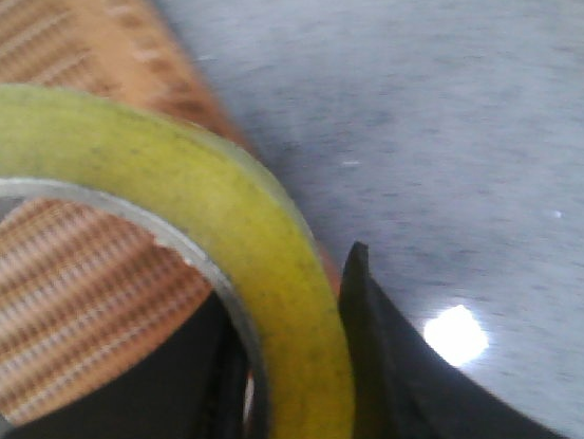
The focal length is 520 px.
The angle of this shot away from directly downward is 8°.
